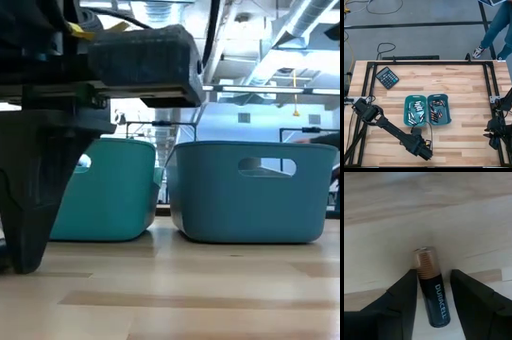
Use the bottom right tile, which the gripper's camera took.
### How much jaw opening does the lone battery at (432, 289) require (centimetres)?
1.2 cm

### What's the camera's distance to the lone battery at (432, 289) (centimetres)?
9.2 cm

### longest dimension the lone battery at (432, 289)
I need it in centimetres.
4.7 cm

